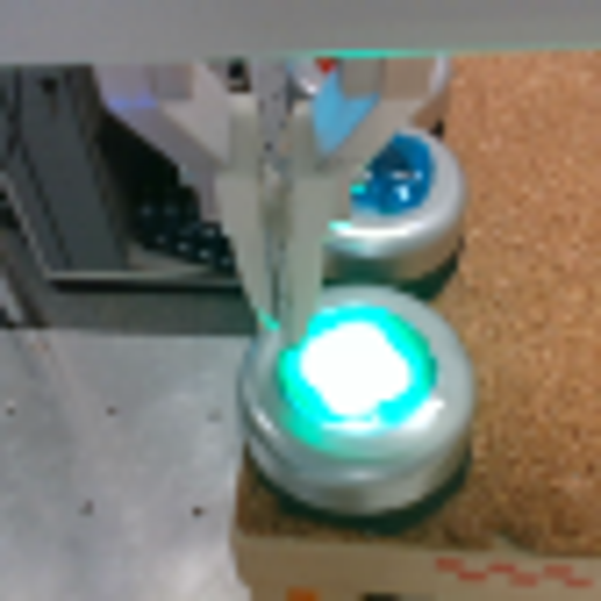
[INFO] green light position in the image: (354, 368)
[INFO] point (139, 289) / point (89, 368) distance: 114.3 centimetres
